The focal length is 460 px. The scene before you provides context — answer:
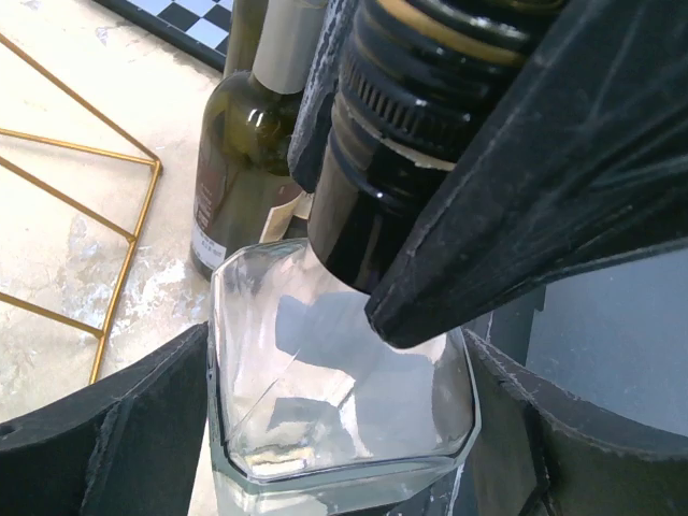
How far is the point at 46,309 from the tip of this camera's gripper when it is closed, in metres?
0.316

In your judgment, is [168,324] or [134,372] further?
[168,324]

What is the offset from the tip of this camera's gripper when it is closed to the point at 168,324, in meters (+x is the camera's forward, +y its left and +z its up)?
(0.245, 0.145, -0.030)

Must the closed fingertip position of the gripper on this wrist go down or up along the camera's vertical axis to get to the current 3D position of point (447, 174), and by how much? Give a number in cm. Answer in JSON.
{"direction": "up", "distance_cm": 3.8}

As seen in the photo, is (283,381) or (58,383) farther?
(58,383)

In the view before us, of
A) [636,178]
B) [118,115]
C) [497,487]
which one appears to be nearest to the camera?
[636,178]

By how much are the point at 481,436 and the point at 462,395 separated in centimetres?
1.1

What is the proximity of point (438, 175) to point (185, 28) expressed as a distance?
554mm

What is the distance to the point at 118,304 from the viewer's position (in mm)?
388

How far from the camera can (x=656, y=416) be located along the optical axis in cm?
50.5

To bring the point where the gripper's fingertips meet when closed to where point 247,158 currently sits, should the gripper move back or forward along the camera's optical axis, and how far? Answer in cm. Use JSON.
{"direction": "forward", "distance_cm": 12.1}

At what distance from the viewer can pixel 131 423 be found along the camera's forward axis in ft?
0.289

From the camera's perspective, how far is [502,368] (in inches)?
4.11

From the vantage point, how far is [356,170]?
71 mm

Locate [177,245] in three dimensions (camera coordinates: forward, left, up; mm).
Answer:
(427, 151, 11)

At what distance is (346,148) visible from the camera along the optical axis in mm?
71

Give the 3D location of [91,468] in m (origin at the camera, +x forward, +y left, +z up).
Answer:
(0.076, 0.041, -0.034)

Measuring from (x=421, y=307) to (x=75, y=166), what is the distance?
45.3 cm

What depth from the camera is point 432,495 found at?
39.1 centimetres

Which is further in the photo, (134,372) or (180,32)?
(180,32)

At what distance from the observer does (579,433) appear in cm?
6.8

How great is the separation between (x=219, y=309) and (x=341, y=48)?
6.8 centimetres

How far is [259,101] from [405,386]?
0.192m

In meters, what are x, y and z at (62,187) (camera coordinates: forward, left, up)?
(0.418, 0.250, 0.063)

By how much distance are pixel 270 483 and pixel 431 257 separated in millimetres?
66

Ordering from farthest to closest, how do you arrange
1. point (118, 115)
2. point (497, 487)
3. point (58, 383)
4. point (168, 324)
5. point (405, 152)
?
point (118, 115) → point (168, 324) → point (58, 383) → point (497, 487) → point (405, 152)

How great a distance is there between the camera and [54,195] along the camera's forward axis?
0.405 metres
